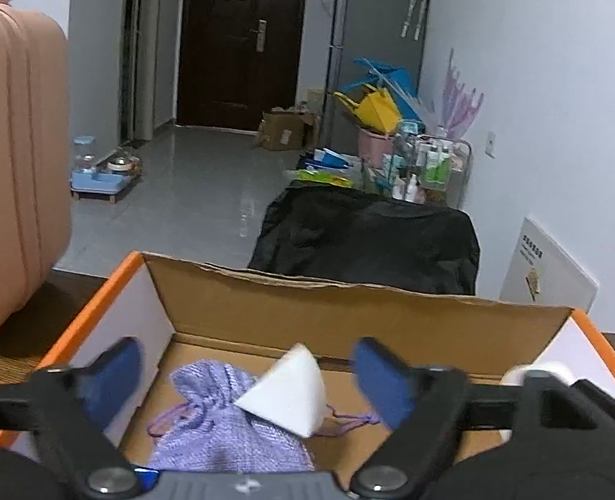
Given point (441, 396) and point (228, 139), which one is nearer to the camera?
point (441, 396)

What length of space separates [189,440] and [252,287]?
12.3 centimetres

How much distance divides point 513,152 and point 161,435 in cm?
148.6

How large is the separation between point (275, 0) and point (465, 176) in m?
3.180

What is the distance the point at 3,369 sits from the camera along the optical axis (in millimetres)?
264

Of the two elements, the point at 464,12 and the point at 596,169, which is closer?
the point at 596,169

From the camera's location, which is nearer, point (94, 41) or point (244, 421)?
point (244, 421)

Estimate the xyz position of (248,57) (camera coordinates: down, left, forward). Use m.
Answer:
(-1.895, 0.551, 4.272)

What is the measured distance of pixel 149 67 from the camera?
11.225 ft

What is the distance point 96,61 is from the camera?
254.0 centimetres

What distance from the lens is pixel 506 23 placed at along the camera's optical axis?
4.810 feet

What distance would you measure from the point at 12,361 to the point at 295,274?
0.814 meters

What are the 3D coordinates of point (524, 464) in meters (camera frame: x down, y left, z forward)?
(0.034, -0.035, 0.062)

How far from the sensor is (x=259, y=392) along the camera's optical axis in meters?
0.228

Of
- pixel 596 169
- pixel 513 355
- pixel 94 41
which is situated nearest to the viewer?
pixel 513 355

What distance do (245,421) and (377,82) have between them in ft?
7.936

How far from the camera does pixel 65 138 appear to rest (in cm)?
33.1

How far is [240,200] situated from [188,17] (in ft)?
8.071

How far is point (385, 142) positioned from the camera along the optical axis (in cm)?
232.9

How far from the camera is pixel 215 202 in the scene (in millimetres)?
2699

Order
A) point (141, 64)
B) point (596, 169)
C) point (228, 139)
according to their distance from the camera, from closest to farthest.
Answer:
point (596, 169), point (141, 64), point (228, 139)

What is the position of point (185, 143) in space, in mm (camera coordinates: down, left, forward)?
(-923, 1051, 3851)

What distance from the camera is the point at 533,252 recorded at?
122.3cm
